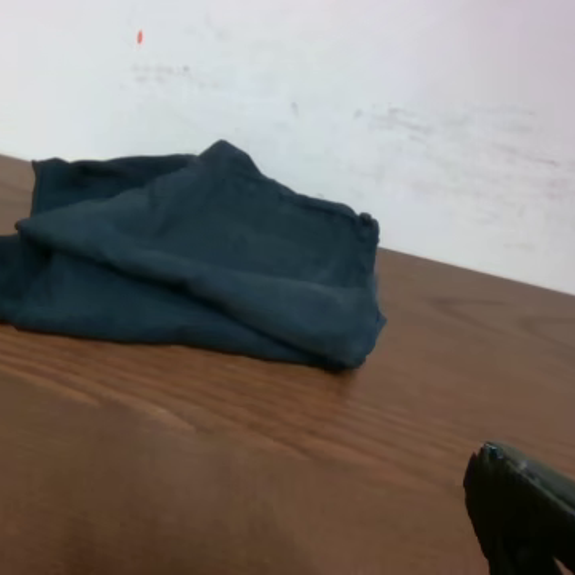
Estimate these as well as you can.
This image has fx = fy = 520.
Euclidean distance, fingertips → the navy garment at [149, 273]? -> 285 mm, roughly.
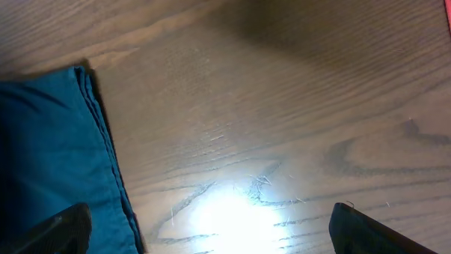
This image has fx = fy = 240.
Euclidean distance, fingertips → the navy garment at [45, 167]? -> 328 mm, roughly.
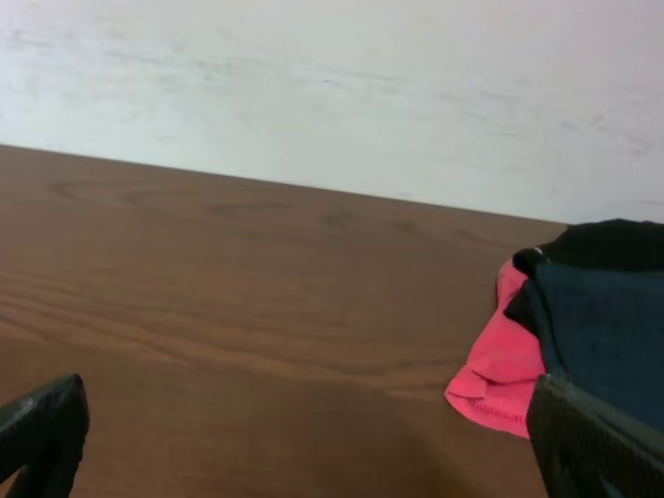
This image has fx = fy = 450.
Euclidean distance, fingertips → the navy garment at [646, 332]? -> 396 mm, roughly.
